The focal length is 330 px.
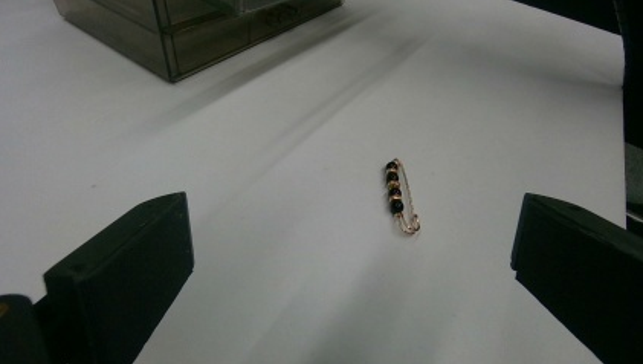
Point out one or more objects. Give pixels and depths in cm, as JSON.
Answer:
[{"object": "beaded pin", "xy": [400, 198], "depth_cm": 18.9}]

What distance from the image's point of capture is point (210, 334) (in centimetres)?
13.6

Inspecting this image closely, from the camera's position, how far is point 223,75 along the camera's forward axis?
0.252 metres

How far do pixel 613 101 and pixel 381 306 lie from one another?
13.06 inches

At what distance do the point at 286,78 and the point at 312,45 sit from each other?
2.48 inches

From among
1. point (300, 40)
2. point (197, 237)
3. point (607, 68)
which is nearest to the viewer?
point (197, 237)

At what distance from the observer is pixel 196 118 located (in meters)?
0.217

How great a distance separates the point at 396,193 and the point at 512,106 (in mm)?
169

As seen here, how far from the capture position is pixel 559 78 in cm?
33.2

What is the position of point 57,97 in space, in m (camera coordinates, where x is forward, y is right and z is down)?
(0.212, -0.170, -0.054)

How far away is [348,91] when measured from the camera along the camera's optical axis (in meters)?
0.263

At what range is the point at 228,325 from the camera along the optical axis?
139 mm

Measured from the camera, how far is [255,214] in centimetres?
17.6

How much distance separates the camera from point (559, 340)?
0.508 feet

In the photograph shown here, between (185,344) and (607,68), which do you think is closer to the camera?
(185,344)

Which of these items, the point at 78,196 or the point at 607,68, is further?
the point at 607,68

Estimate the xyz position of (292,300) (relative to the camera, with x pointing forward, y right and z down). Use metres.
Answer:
(0.150, -0.013, 0.054)

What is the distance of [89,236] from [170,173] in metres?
0.050
